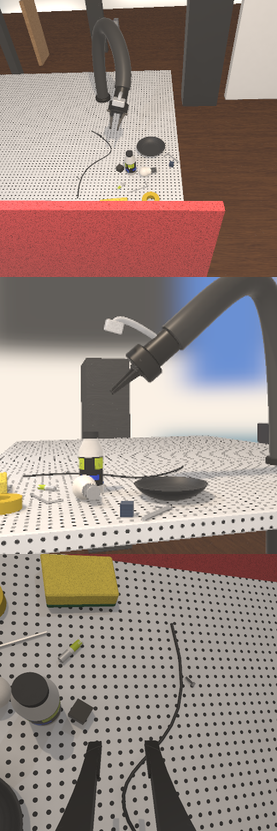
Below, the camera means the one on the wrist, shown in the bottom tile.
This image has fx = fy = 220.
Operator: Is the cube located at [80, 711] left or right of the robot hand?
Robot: left
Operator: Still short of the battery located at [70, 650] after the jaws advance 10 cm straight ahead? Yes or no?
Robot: yes
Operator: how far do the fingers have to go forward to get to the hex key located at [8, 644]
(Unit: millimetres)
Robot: 211 mm
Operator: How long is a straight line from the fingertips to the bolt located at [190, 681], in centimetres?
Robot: 27.2 cm
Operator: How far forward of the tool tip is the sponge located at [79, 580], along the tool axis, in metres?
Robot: 0.283 m
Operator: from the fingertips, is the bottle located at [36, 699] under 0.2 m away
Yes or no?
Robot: yes
